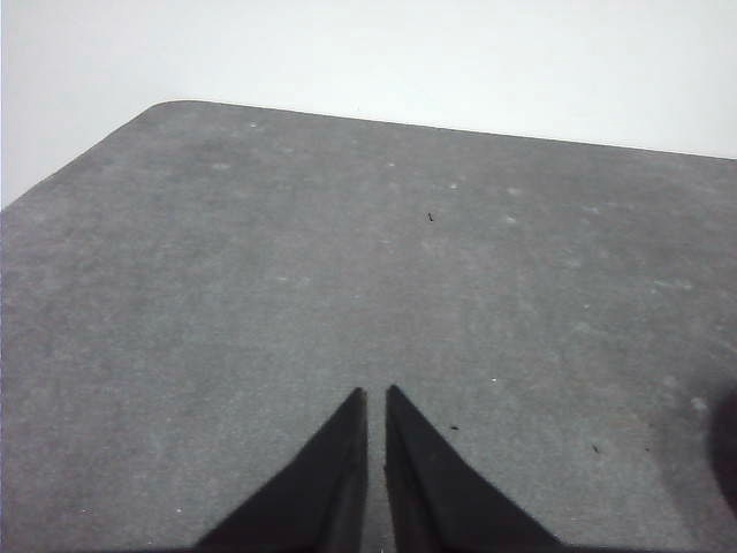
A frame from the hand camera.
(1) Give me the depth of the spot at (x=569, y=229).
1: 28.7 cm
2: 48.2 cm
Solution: 2
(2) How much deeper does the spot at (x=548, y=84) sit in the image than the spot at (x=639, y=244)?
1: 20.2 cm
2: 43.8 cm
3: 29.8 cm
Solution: 1
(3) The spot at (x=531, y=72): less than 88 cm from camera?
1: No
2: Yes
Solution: 2
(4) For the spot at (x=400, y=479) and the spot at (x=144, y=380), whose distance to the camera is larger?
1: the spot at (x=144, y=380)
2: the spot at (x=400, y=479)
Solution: 1
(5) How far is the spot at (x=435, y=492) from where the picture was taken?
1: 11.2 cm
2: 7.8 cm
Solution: 2
